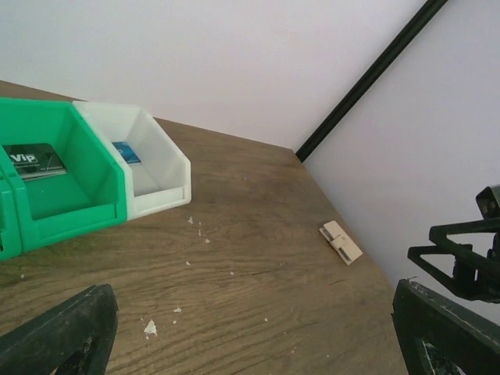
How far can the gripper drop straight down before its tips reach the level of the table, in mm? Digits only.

279

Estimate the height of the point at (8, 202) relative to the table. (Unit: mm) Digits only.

69

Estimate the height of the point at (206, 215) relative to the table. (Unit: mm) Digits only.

0

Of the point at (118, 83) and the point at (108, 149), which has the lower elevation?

point at (118, 83)

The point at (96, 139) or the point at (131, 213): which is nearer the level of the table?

point at (131, 213)

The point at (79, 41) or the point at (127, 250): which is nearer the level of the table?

point at (127, 250)

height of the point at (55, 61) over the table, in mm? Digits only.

57

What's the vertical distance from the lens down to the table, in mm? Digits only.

350

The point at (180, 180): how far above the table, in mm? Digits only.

46

